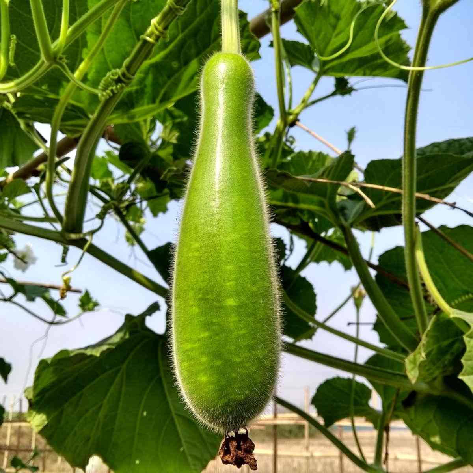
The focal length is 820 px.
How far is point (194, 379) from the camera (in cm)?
52.3
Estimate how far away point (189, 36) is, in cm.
77.0
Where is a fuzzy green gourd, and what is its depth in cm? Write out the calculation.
Position in the image: (225, 262)
Endpoints: (225, 52), (225, 430)
Size in the image = 430 − 52 = 378 px
True size ≈ 24.1 cm
Depth = focal length × true size ÷ size in the image = 820 × 24.1 ÷ 378 = 52.3 cm
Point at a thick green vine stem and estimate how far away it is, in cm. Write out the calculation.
Position in the image: (412, 164)
Endpoints: (419, 330), (423, 4)
Size in the image = √((423 − 419)² + (330 − 4)²) = 326 px
True size ≈ 26.4 cm
Depth = focal length × true size ÷ size in the image = 820 × 26.4 ÷ 326 = 66.4 cm
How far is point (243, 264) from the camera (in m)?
0.519
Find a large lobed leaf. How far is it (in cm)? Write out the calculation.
Position in the image: (340, 401)
Endpoints: (313, 395), (378, 413)
Size in the image = √((378 − 313)² + (413 − 395)²) = 67 px
True size ≈ 8.8 cm
Depth = focal length × true size ÷ size in the image = 820 × 8.8 ÷ 67 = 107.7 cm
